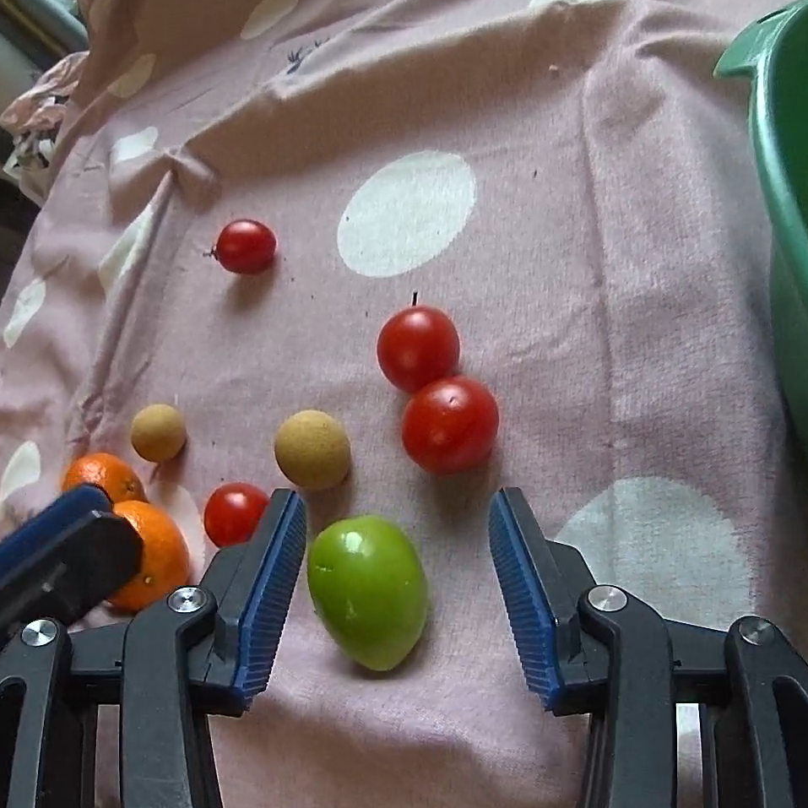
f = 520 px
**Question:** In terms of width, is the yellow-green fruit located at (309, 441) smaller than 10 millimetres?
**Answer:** No.

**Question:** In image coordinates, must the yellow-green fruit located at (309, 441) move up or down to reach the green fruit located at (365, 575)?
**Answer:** Down.

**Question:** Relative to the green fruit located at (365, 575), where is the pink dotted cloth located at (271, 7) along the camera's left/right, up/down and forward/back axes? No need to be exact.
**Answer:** Left: 119 millimetres, up: 408 millimetres and forward: 276 millimetres.

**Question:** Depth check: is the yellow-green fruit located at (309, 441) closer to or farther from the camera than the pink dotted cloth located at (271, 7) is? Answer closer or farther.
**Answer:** Closer.

